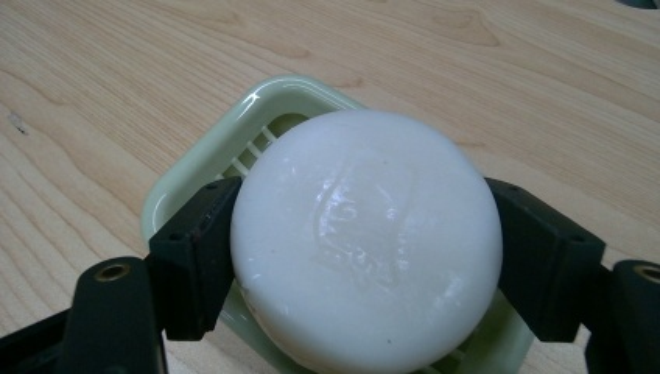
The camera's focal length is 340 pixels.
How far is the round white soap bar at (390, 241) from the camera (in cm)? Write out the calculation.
Real size ≈ 6.1 cm
Endpoints: (232, 241), (500, 241)
Size in pixels = 500 - 232 = 268 px
Distance from the camera = focal length * real size / size in pixels = 340 * 6.1 / 268 = 7.7 cm
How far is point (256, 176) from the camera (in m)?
0.082
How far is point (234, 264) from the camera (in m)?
0.077
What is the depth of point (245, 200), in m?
0.080
